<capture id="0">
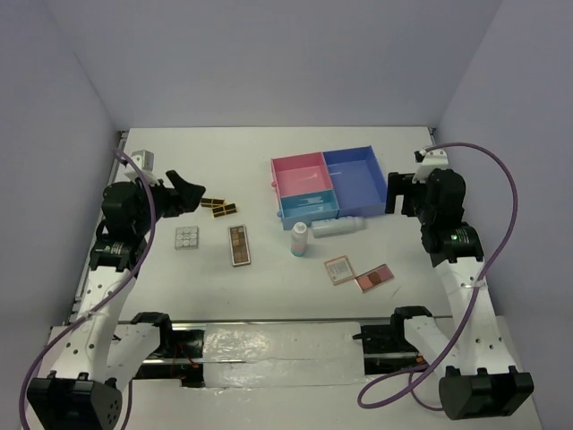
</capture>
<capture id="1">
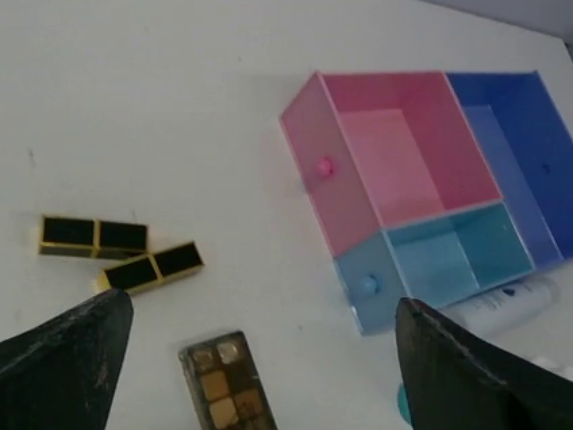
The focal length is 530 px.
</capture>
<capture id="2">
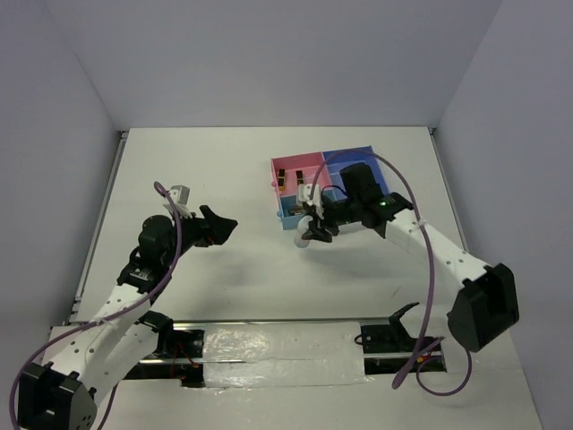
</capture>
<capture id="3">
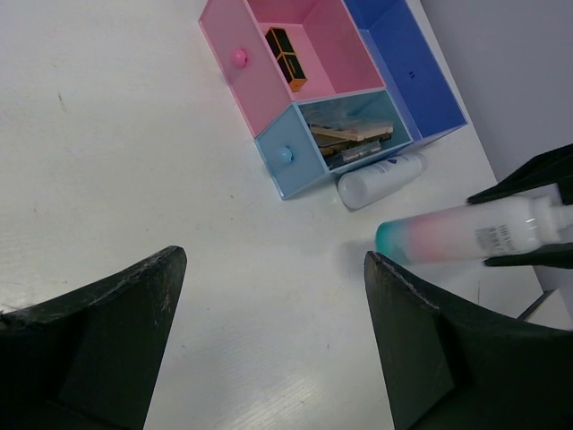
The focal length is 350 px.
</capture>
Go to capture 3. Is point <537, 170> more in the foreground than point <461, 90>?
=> yes
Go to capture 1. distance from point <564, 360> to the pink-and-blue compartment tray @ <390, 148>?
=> About 11.9 inches apart.
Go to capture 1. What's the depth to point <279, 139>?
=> It's about 20.1 inches away.
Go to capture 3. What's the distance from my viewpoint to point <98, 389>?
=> Roughly 3.3 inches from the viewpoint.
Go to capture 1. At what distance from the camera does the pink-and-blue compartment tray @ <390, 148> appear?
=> It's roughly 22.6 inches from the lens.
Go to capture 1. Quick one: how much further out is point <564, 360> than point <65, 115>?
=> Roughly 6.2 inches farther from the camera.
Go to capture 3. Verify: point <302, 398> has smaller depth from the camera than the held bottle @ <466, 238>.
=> no
